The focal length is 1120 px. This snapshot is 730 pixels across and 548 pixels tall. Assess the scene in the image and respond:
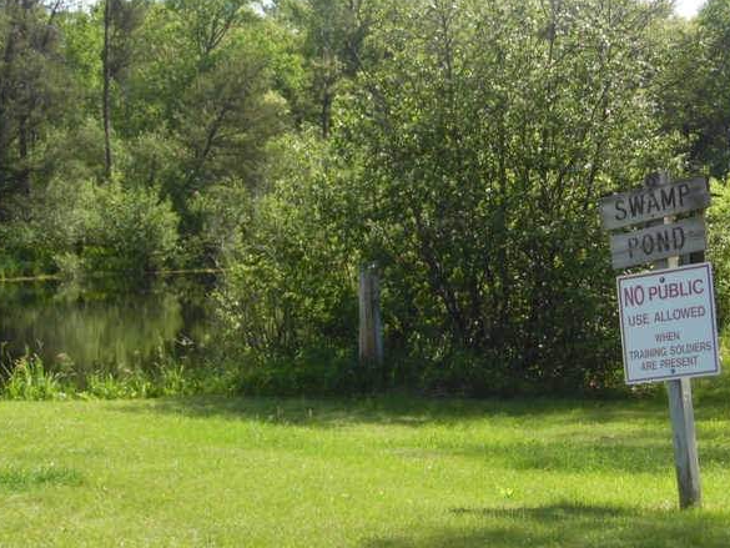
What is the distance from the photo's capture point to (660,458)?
11282 mm

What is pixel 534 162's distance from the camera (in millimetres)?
17395

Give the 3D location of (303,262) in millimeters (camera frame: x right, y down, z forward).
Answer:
(-1045, -191, 19012)

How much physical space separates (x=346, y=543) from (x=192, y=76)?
6923 centimetres

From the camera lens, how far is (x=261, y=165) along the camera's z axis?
198ft

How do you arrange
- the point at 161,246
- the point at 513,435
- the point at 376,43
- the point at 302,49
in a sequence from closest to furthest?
the point at 513,435 < the point at 376,43 < the point at 161,246 < the point at 302,49

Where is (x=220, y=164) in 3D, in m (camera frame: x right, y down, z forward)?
(-8.41, -6.38, 64.60)

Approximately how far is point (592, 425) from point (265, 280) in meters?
7.31

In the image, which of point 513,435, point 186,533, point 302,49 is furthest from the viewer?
point 302,49

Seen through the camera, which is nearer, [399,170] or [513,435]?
[513,435]

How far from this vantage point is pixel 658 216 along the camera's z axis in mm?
8394

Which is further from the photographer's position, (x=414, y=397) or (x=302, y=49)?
(x=302, y=49)

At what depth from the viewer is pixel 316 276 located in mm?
19022

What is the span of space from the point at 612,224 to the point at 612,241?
24cm

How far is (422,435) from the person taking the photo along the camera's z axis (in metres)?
13.3

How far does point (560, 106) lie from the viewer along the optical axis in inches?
672

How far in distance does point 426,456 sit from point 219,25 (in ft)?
228

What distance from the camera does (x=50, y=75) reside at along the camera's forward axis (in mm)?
60245

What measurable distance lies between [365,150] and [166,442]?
290 inches

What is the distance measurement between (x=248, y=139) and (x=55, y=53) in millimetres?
11919

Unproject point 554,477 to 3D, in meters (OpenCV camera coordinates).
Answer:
(1.75, 1.88, 10.43)

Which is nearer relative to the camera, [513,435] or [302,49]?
[513,435]

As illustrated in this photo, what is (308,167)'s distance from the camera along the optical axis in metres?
19.2
